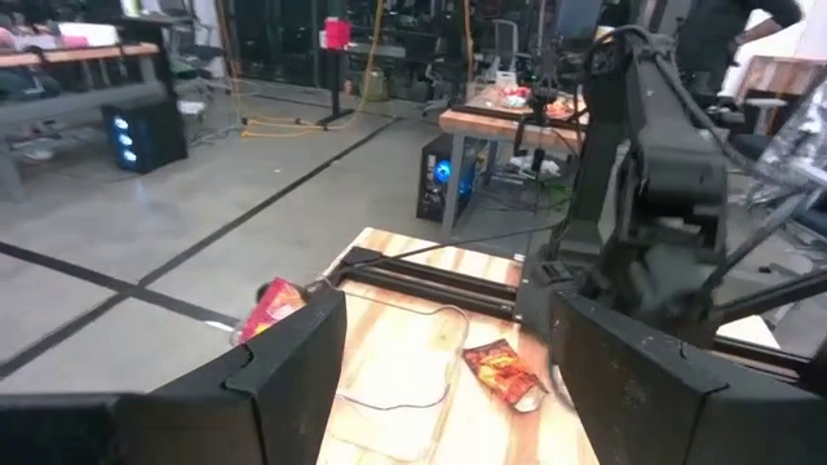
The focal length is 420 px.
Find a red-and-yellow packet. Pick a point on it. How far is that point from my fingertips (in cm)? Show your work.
Where the fingertips would meet: pixel (454, 309), depth ≈ 11.0 cm
Red-and-yellow packet: pixel (498, 367), depth ≈ 59.5 cm
Forward = object depth − fingertip depth = 59.5 − 11.0 = 48.5 cm
Right of the fingertips ≈ 10.7 cm
Down from the fingertips ≈ 16.7 cm
Straight-line distance = √(forward² + right² + down²) = √(48.5² + 10.7² + 16.7²) = 52.4 cm
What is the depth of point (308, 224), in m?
2.671
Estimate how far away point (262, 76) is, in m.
5.230
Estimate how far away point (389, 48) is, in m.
4.359
